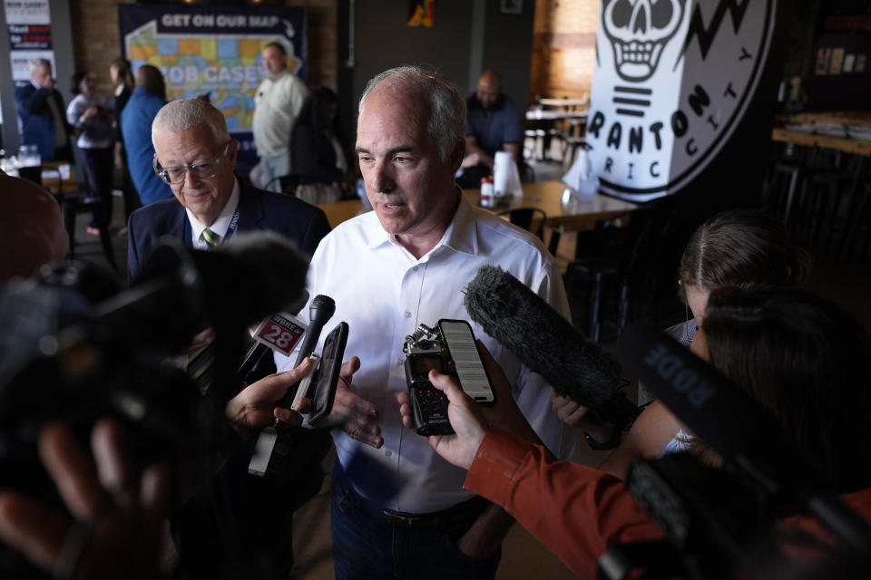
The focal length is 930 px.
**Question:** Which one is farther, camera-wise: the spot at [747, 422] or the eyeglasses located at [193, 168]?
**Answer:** The eyeglasses located at [193, 168]

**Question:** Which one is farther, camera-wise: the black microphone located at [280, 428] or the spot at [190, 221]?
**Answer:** The spot at [190, 221]

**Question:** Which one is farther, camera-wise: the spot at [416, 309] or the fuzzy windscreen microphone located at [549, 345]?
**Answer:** The spot at [416, 309]

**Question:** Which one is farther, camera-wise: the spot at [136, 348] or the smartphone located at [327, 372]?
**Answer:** The smartphone located at [327, 372]

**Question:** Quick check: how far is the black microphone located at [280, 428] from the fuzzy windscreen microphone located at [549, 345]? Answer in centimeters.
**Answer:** 40.2 cm

